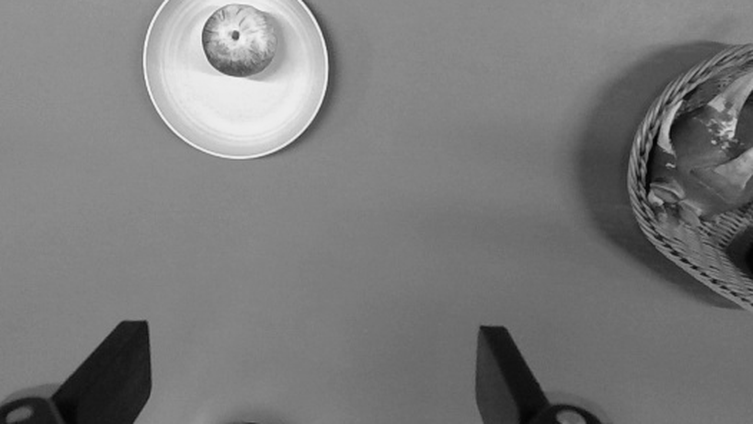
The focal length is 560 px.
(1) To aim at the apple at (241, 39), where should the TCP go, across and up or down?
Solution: The move is 9.5 centimeters to the left and 13.4 centimeters up.
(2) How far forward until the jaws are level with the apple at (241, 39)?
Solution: Something like 38.7 centimeters.
